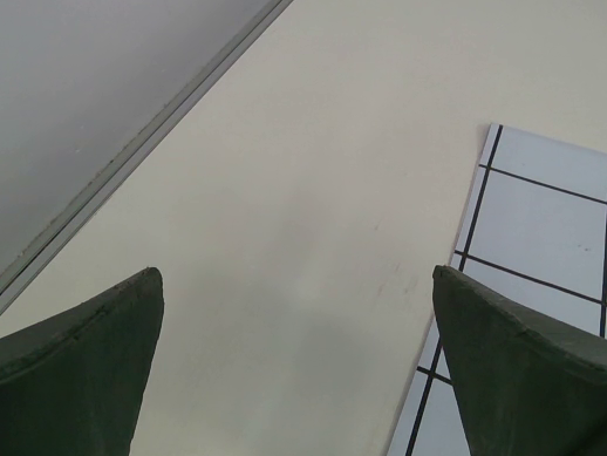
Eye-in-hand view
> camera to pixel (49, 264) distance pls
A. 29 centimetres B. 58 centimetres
A
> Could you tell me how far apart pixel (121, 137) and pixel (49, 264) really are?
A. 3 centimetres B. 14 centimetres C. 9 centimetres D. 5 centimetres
B
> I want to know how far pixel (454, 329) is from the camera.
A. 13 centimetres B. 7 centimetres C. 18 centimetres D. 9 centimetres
A
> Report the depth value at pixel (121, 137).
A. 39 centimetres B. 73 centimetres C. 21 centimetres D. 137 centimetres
A
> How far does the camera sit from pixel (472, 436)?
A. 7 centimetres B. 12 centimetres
B
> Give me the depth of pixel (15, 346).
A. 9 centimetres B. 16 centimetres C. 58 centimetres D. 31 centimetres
A
